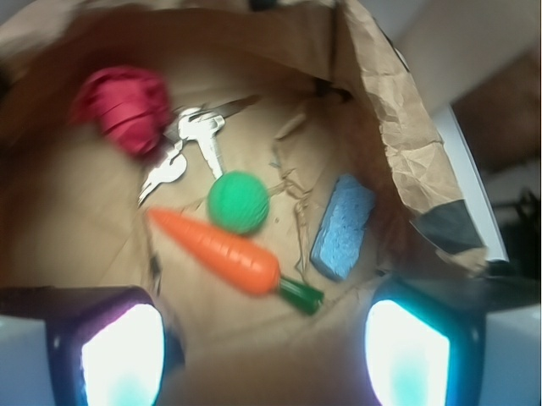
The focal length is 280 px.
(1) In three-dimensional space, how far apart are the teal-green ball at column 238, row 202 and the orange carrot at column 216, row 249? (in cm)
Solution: 3.4
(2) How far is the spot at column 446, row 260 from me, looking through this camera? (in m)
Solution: 0.106
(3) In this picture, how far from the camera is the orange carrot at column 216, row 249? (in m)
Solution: 0.182
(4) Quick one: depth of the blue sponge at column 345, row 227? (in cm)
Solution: 19.3
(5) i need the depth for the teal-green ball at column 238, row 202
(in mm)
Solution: 175
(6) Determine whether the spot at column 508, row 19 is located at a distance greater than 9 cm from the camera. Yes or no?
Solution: Yes.
